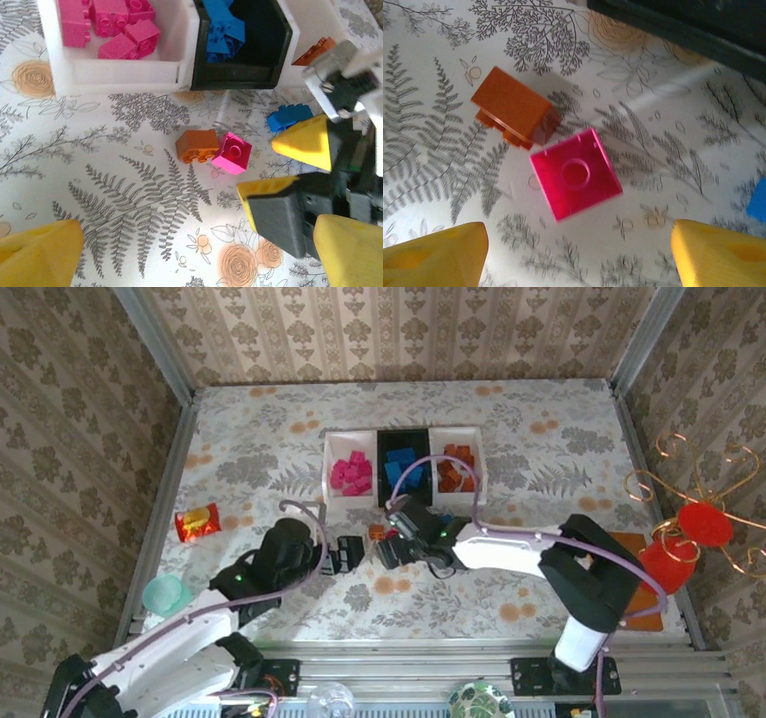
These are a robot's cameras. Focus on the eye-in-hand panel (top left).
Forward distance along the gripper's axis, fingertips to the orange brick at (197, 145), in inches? 4.8 inches
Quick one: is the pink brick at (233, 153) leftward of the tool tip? No
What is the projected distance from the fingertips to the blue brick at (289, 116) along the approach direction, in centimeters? 19.4 centimeters
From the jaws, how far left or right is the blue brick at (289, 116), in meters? 0.111 meters to the right
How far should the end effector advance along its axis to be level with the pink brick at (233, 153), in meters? 0.140 meters
